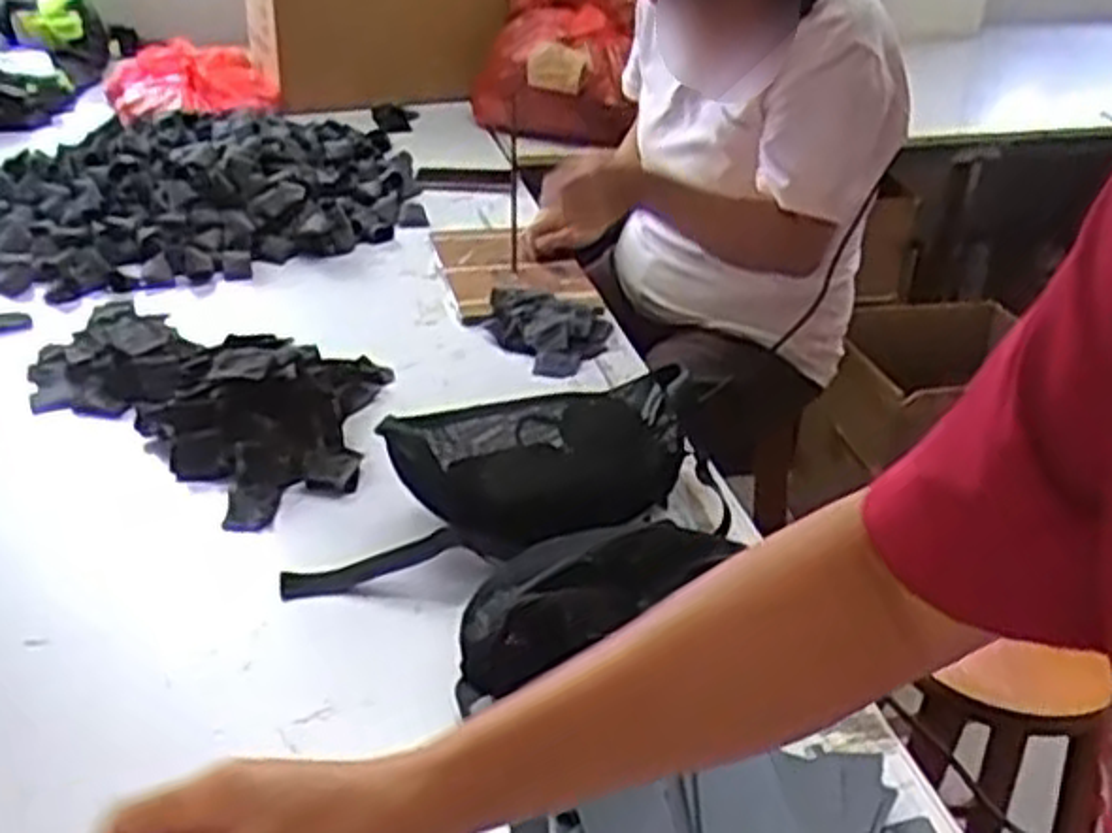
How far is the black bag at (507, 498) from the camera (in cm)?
99.9
